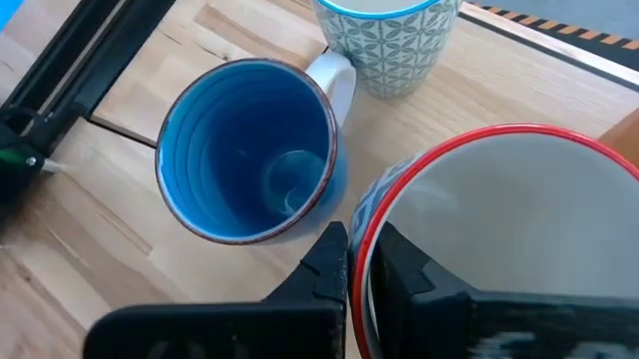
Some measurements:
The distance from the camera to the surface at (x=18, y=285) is 33.6 centimetres.
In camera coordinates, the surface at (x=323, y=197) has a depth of 14.2 centimetres.
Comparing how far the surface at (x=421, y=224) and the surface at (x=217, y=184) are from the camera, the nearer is the surface at (x=421, y=224).
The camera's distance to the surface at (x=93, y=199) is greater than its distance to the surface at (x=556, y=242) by 23.0 centimetres.
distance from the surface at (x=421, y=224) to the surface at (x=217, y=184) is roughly 11.9 centimetres
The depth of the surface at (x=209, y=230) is 14.5 centimetres.
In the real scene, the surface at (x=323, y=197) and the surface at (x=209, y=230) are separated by 5.3 centimetres, point to point.
